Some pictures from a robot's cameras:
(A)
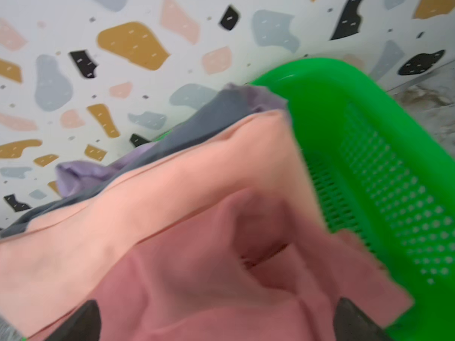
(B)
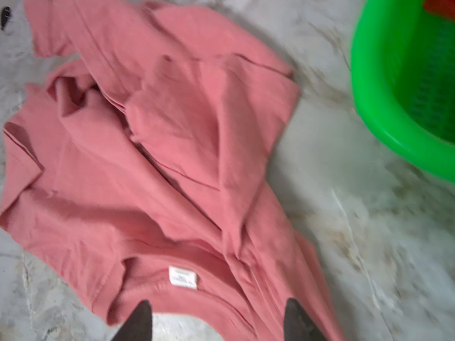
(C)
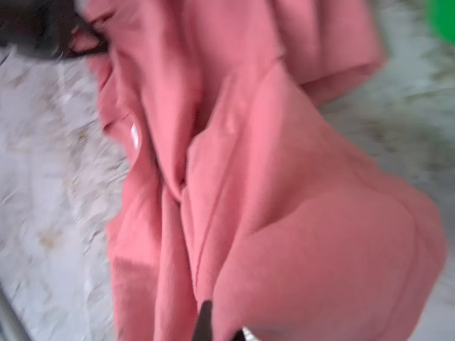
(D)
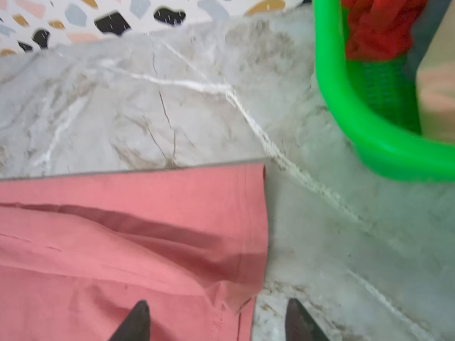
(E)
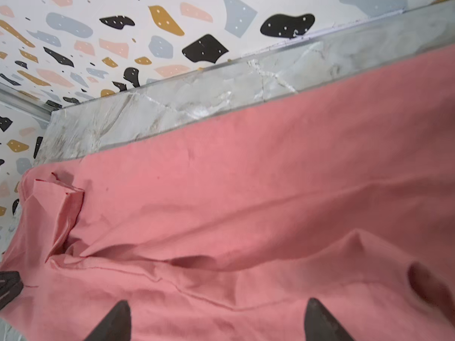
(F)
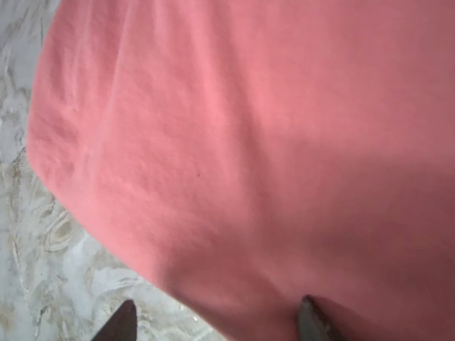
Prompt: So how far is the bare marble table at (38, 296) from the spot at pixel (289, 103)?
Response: 26.5 centimetres

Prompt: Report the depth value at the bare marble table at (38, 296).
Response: 22.0 centimetres

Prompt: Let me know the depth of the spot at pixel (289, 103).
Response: 8.7 centimetres

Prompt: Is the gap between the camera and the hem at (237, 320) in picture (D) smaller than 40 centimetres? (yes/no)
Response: yes

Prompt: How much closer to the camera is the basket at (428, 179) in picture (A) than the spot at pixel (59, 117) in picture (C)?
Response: 23.3 centimetres

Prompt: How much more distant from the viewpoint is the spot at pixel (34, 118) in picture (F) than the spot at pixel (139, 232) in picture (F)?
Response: 3.1 centimetres

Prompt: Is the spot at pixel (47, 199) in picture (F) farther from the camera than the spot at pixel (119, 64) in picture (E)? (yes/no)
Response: no

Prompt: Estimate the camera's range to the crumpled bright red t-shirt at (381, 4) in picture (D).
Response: 18.4 centimetres

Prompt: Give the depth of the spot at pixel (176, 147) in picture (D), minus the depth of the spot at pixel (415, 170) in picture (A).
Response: 10.3 centimetres

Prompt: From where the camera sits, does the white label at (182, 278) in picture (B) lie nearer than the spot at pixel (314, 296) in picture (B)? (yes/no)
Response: no

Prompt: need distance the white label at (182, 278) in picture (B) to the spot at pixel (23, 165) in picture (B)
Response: 28.5 centimetres

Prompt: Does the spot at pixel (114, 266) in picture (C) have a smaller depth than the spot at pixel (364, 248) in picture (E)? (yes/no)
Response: no

